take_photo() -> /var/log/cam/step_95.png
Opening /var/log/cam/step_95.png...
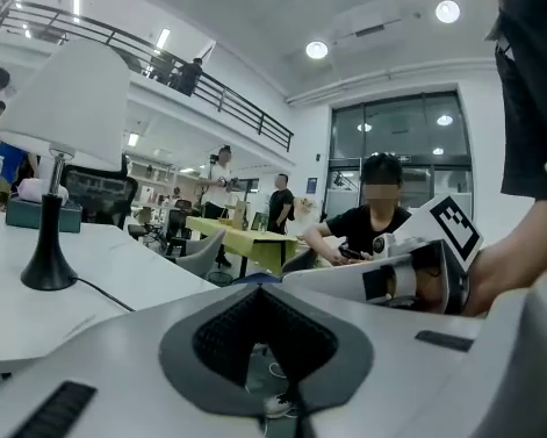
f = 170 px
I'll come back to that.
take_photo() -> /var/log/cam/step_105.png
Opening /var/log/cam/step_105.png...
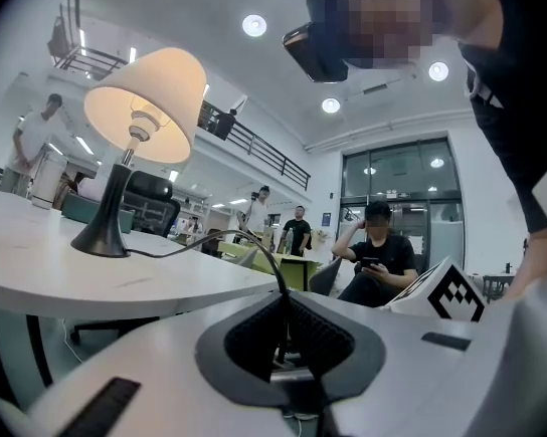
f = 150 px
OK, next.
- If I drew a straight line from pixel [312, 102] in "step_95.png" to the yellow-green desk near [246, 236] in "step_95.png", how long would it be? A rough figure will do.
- 5.1 m.
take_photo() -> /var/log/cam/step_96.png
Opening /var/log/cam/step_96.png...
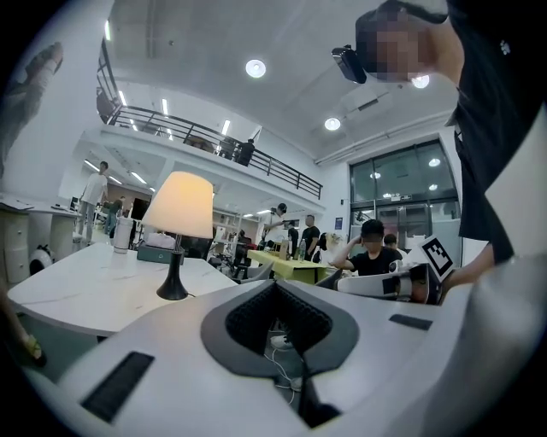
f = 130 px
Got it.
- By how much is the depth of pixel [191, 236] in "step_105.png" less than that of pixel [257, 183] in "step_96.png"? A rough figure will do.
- 0.6 m.
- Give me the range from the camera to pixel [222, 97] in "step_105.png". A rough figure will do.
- 4.0 m.
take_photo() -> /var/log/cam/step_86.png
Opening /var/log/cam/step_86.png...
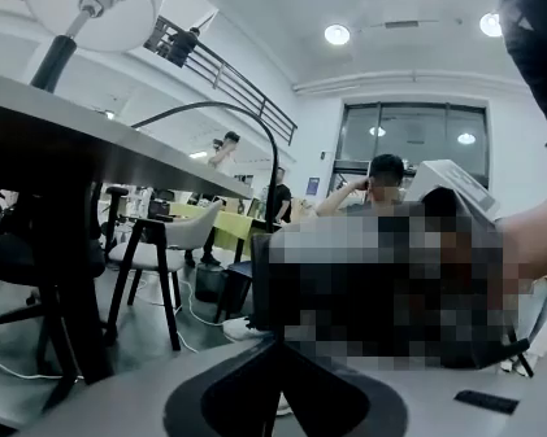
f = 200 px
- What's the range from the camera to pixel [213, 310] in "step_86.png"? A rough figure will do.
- 1.3 m.
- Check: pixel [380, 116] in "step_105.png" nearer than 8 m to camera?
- Yep.
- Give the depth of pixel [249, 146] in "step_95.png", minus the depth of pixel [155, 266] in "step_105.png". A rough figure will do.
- 3.7 m.
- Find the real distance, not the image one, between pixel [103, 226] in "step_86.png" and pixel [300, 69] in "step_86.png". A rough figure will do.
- 5.6 m.
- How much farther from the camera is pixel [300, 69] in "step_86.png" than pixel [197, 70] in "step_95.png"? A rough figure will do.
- 1.9 m.
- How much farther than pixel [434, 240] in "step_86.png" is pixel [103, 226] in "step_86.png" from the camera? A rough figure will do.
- 1.7 m.
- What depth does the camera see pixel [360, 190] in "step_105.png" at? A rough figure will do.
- 4.3 m.
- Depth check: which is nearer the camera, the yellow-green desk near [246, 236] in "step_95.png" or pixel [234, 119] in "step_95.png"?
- The yellow-green desk near [246, 236] in "step_95.png".
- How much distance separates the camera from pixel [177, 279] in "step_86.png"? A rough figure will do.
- 1.2 m.
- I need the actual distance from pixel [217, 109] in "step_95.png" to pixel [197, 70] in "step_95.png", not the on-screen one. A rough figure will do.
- 1.0 m.
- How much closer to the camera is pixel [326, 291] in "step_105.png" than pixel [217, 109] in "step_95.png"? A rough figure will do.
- 2.4 m.
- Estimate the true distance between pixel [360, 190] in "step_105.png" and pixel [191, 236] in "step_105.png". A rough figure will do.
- 4.8 m.
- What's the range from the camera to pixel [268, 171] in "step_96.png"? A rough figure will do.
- 4.0 m.
